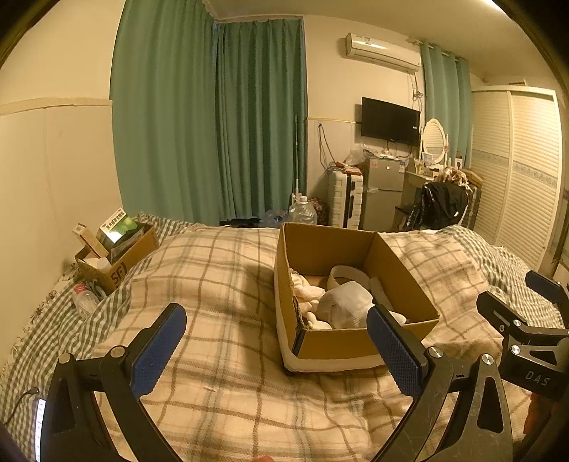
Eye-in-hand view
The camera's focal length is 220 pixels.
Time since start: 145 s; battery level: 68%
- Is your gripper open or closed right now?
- My gripper is open, with its fingers spread apart.
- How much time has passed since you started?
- 145 s
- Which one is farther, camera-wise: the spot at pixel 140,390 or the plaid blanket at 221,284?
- the plaid blanket at 221,284
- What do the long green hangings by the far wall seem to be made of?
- They seem to be made of fabric.
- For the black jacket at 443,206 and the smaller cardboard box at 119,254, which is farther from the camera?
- the black jacket
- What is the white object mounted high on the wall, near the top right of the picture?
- It is a wall-mounted air conditioner.
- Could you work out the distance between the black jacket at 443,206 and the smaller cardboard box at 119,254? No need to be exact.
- 1659 mm
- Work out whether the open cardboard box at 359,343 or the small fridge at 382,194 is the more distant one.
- the small fridge
